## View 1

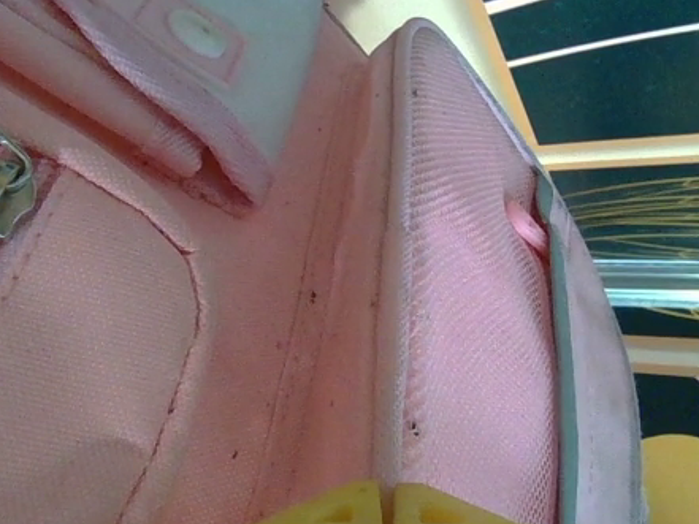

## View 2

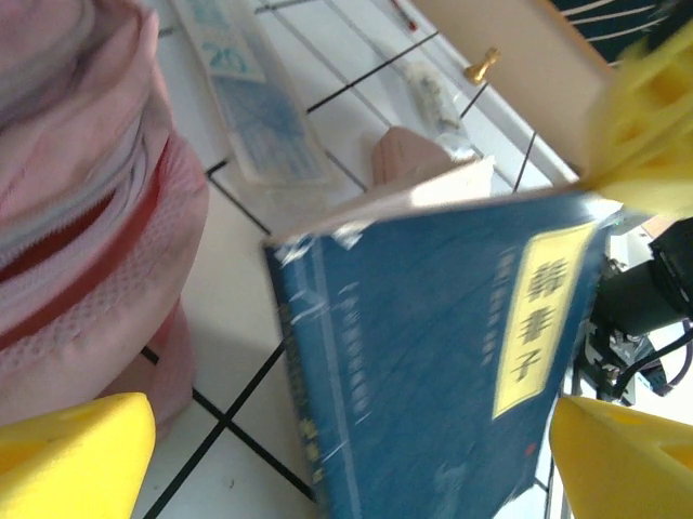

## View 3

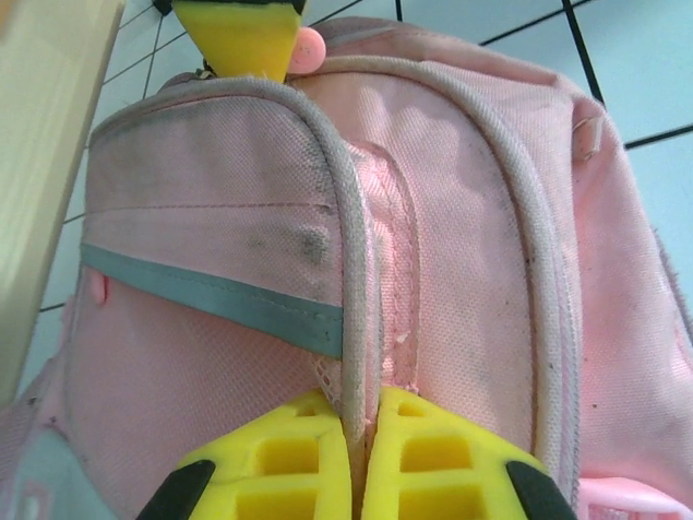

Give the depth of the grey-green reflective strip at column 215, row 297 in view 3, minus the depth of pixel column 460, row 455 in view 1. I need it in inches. -1.1
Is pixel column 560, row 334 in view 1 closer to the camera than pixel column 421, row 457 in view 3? nope
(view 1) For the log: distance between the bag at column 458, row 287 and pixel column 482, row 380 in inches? 0.9
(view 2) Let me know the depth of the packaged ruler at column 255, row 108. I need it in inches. 11.8
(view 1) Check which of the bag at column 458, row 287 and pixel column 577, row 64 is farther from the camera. pixel column 577, row 64
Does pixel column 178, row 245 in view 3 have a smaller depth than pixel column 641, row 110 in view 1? yep
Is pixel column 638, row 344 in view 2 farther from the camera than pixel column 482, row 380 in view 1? yep
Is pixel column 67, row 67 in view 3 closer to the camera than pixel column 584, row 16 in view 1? nope
